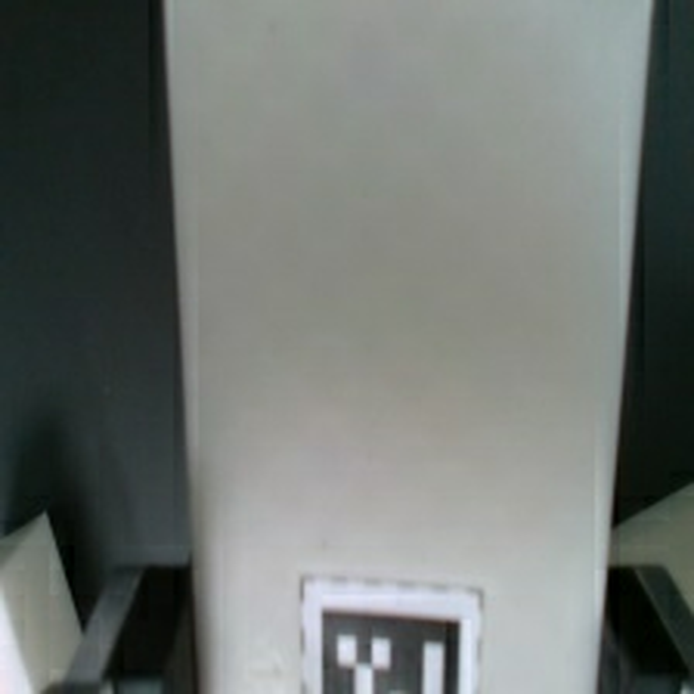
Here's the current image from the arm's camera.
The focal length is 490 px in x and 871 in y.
Question: Depth reading at the surface at (147, 364)?
a: 3.8 inches b: 7.6 inches c: 15.2 inches
Answer: b

Question: Check: the surface at (63, 215) nearer than 10 inches to camera?
a: No b: Yes
Answer: b

Question: Work out how far the surface at (140, 209) is from the camera's viewpoint.
a: 32.1 inches b: 15.3 inches c: 7.3 inches d: 3.5 inches
Answer: c

Question: Distance of the surface at (26, 364) from the lens?
a: 11.3 inches b: 7.6 inches
Answer: b

Question: Straight-line distance, the surface at (642, 243) to the surface at (165, 543)?
a: 5.1 inches b: 7.9 inches c: 12.2 inches
Answer: b

Question: Would you say the surface at (165, 543) lies more than 16 inches from where the camera is?
a: No b: Yes
Answer: a

Question: distance camera the surface at (72, 122)
a: 7.1 inches b: 4.8 inches
Answer: a

